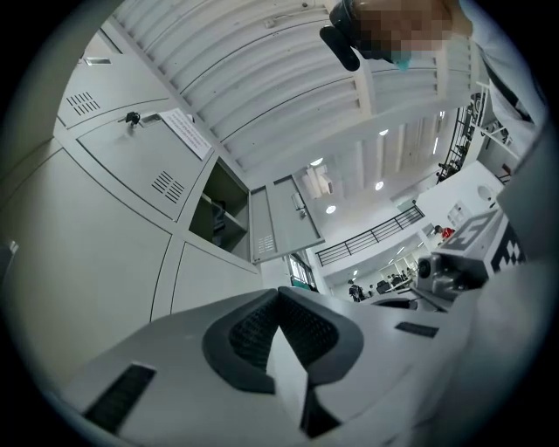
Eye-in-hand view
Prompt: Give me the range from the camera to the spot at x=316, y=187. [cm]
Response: 500.8 cm.

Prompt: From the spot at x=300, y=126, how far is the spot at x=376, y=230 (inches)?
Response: That's roughly 240.2 in.

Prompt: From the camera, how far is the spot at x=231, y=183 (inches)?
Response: I'd estimate 25.0 in.

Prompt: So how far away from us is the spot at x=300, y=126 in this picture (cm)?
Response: The camera is 135.9 cm from the spot at x=300, y=126.

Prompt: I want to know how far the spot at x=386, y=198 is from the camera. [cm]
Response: That's 539.5 cm.

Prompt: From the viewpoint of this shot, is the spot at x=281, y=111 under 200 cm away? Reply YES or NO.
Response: YES

